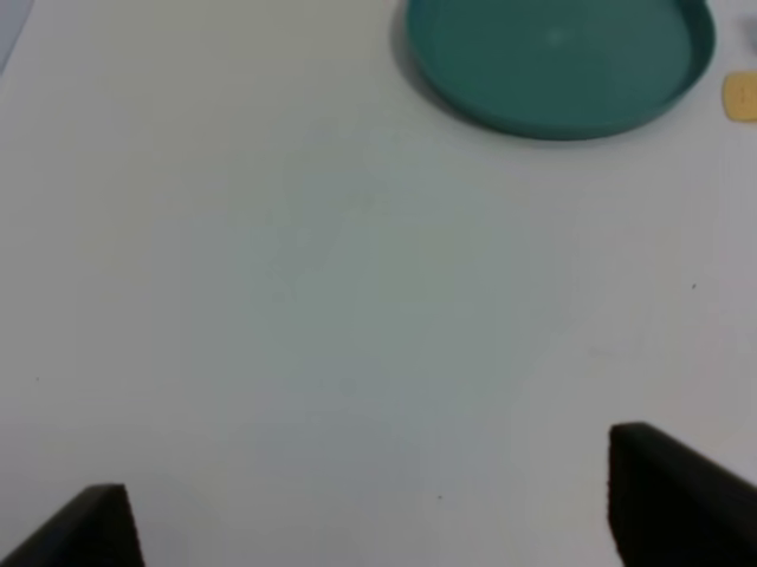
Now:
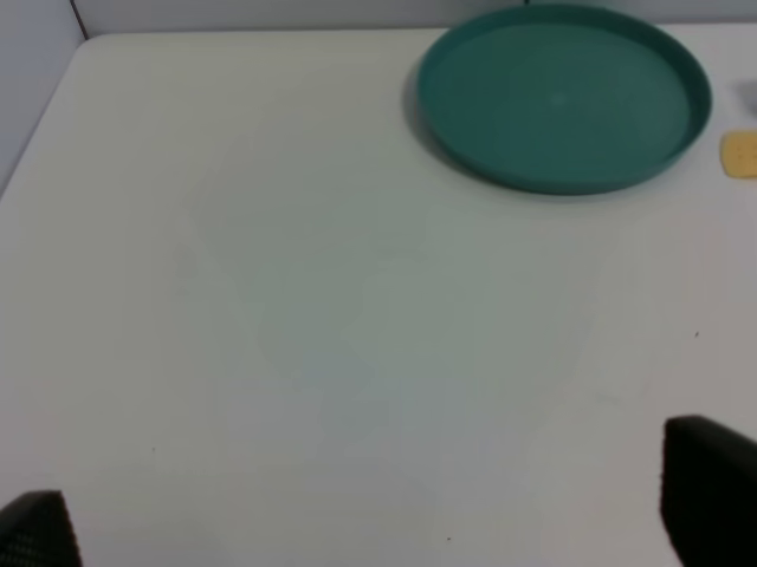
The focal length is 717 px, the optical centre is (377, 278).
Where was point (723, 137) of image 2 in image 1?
[726, 78]
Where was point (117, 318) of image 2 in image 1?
[95, 273]
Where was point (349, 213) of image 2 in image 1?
[336, 160]
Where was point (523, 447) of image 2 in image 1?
[515, 404]
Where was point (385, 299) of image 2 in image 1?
[374, 252]
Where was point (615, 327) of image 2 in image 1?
[611, 280]
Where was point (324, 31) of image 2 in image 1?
out of view
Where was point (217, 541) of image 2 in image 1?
[204, 503]
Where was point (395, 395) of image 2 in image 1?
[385, 352]
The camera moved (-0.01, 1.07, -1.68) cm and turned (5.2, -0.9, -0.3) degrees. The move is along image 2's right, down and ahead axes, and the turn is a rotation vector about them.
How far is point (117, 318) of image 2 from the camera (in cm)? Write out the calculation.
Match in image 1: (95, 273)
Lens distortion: small
Corrected for the turn = (95, 273) rotated by (-5.2, 0.9, 0.3) degrees = (107, 337)
Parallax in y = 337 - 318 = 19 px
Pixels from centre = 337 - 278 = 59 px
Depth = (focal length * move down - pixels from centre * move ahead) / parallax = (717 * 1.07 - 59 * (-1.68)) / 19 = (767.19 - (-99.12)) / 19 = 866.31 / 19 = 45.6 cm
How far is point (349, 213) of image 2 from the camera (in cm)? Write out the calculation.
Match in image 1: (336, 160)
Lens distortion: small
Corrected for the turn = (336, 160) rotated by (-5.2, 0.9, 0.3) degrees = (348, 226)
Parallax in y = 226 - 213 = 13 px
Pixels from centre = 226 - 278 = -52 px
Depth = (focal length * move down - pixels from centre * move ahead) / parallax = (717 * 1.07 - (-52) * (-1.68)) / 13 = (767.19 - 87.36) / 13 = 679.83 / 13 = 52.3 cm
